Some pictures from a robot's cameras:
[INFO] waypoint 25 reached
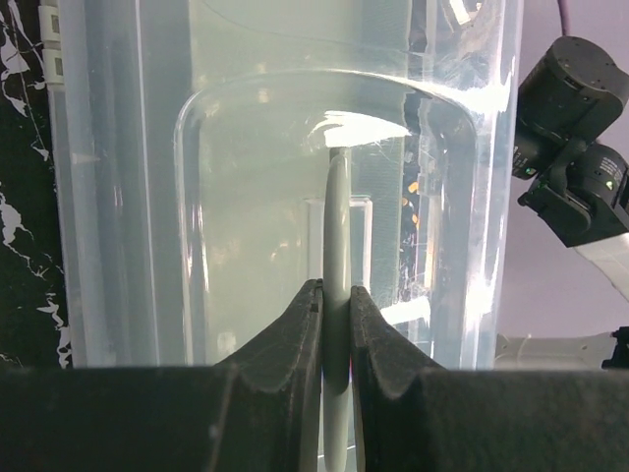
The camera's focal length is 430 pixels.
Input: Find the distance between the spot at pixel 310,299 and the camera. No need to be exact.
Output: 12 centimetres
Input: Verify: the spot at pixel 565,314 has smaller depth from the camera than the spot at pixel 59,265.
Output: nope
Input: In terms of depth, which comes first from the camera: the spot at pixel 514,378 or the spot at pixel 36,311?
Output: the spot at pixel 514,378
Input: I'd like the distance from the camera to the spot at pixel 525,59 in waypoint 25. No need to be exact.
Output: 73 centimetres
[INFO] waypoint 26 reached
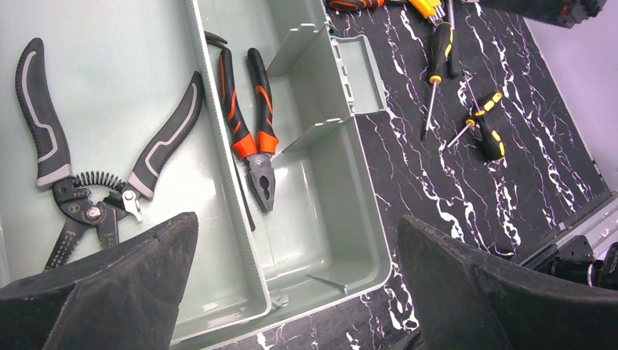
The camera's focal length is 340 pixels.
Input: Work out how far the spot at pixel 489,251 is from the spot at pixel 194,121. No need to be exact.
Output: 47 centimetres
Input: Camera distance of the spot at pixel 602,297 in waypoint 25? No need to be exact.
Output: 79 centimetres
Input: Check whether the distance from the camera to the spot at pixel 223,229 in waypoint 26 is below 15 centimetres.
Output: nope
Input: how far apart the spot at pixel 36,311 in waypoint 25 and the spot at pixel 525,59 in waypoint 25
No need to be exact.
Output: 80 centimetres
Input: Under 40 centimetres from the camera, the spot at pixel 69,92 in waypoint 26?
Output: yep
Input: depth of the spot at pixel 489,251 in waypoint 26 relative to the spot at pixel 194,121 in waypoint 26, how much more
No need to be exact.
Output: 26 centimetres
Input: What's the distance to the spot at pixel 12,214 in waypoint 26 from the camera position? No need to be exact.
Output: 20 centimetres
